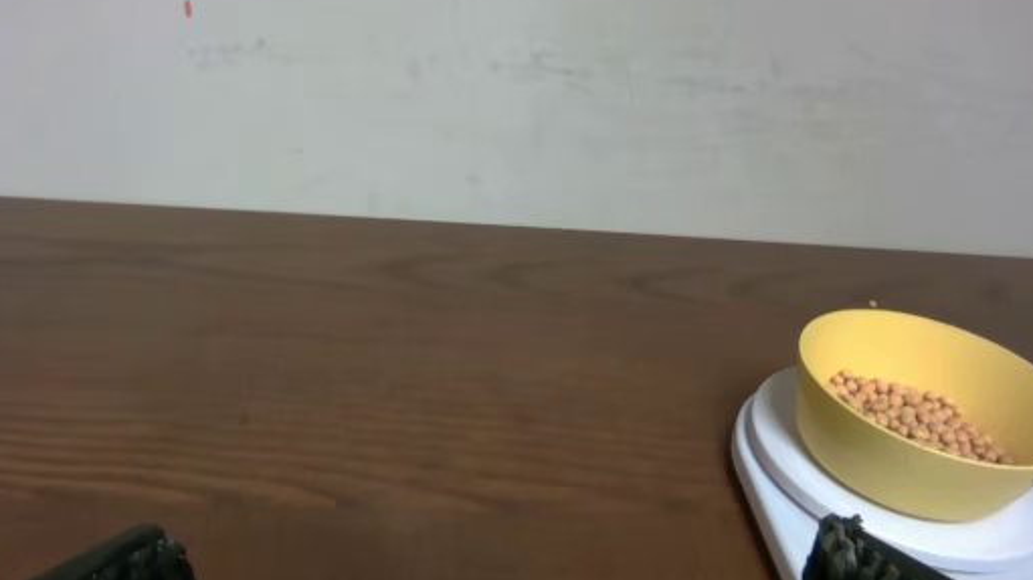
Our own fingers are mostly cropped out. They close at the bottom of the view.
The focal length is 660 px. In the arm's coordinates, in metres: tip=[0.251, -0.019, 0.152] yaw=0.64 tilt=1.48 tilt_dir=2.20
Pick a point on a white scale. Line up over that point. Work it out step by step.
White scale: at (1015, 554)
Going straight down, the gripper lands: below the picture
Offset right in the picture ≈ 0.230 m
Offset up in the picture ≈ 0.121 m
Picture right, in the arm's axes = (cos(yaw), sin(yaw)) = (cos(0.64), sin(0.64)) = (0.802, 0.597)
Picture up, in the arm's axes = (-sin(yaw), cos(yaw)) = (-0.597, 0.802)
Move = offset right × picture right + offset up × picture up = 0.230 × (0.802, 0.597) + 0.121 × (-0.597, 0.802) = (0.112, 0.234) m
Goal = tip + move = (0.251, -0.019) + (0.112, 0.234) = (0.363, 0.215) m
Length of the move = √(0.112² + 0.234²) = 0.259 m
Lined up before moving (within 0.02 m)? 0.259 ≥ 0.02, so no
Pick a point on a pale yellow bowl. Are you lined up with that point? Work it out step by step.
Pale yellow bowl: at (898, 346)
Going straight down, the gripper lands: below the picture
Offset right in the picture ≈ 0.222 m
Offset up in the picture ≈ 0.230 m
Picture right, in the arm's axes = (cos(yaw), sin(yaw)) = (cos(0.64), sin(0.64)) = (0.802, 0.597)
Picture up, in the arm's axes = (-sin(yaw), cos(yaw)) = (-0.597, 0.802)
Move = offset right × picture right + offset up × picture up = 0.222 × (0.802, 0.597) + 0.230 × (-0.597, 0.802) = (0.041, 0.317) m
Goal = tip + move = (0.251, -0.019) + (0.041, 0.317) = (0.292, 0.298) m
Length of the move = √(0.041² + 0.317²) = 0.320 m
Lined up (within 0.02 m)? 0.320 ≥ 0.02, so no
